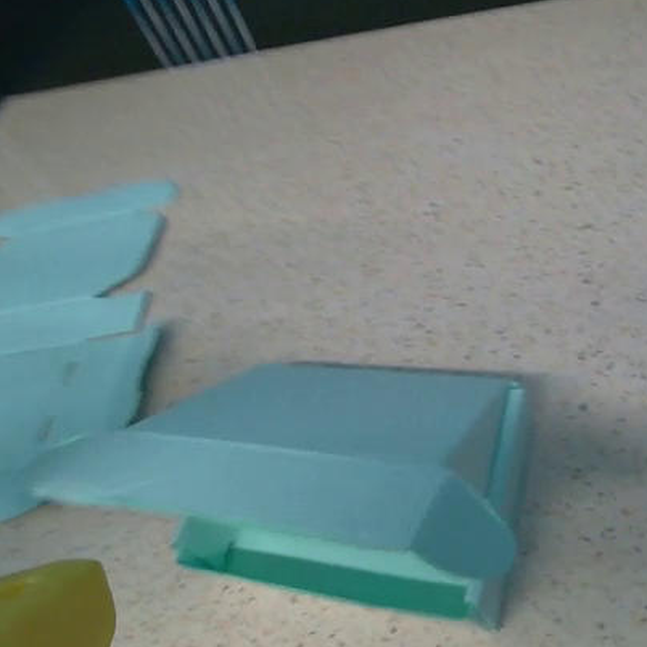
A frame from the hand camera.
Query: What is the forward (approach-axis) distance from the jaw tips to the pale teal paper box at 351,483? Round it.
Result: approx. 10 centimeters
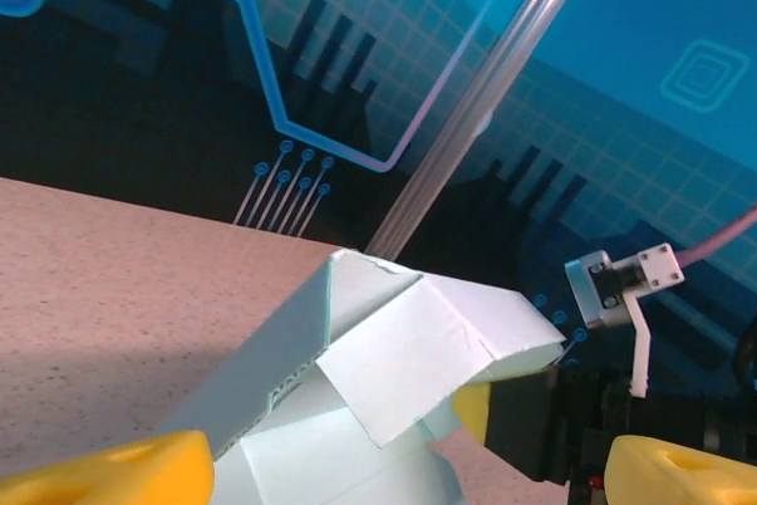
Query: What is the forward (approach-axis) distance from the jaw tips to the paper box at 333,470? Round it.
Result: approx. 9 centimeters
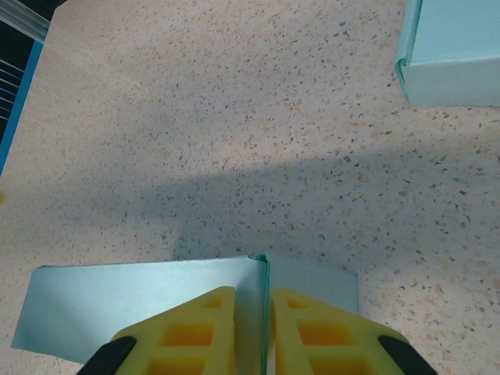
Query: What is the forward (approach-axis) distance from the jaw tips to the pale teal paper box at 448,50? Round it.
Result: approx. 8 centimeters
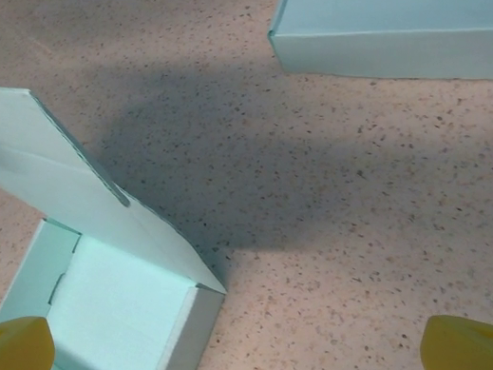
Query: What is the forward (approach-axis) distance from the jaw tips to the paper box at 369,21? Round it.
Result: approx. 18 centimeters
